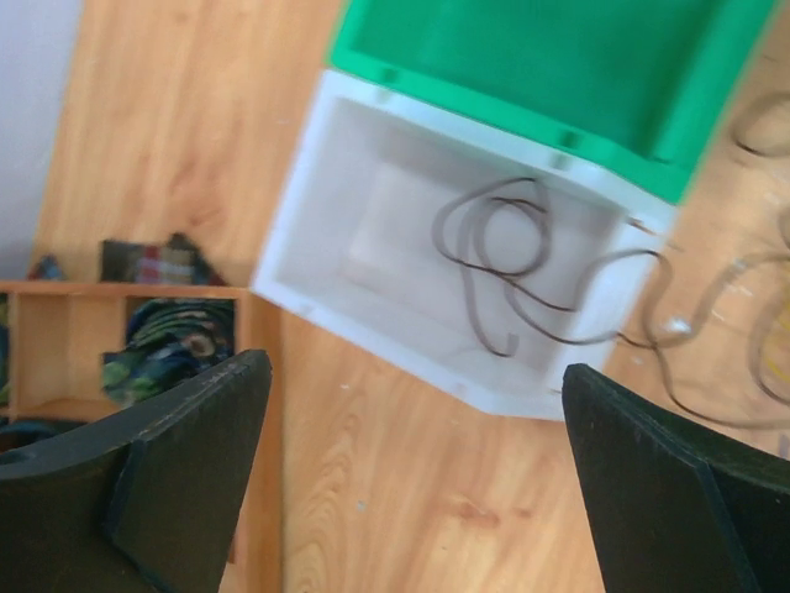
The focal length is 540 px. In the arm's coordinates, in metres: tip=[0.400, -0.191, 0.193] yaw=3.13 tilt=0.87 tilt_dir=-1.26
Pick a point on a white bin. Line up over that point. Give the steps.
White bin: at (394, 157)
Going straight down, the gripper lands at: (523, 317)
Gap right in the picture ≈ -0.081 m
Gap up in the picture ≈ 0.096 m
Picture right, in the arm's axes = (cos(yaw), sin(yaw)) = (cos(3.13), sin(3.13)) = (-1.000, 0.012)
Picture up, in the arm's axes = (-sin(yaw), cos(yaw)) = (-0.012, -1.000)
Move = gap right · picture right + gap up · picture up = -0.081 · (-1.000, 0.012) + 0.096 · (-0.012, -1.000) = (0.080, -0.097) m
Goal = tip + move = (0.400, -0.191) + (0.080, -0.097) = (0.480, -0.288) m
Length of the move = √(0.080² + (-0.097)²) = 0.126 m
Lined up already (within 0.02 m)? 0.126 ≥ 0.02, so no
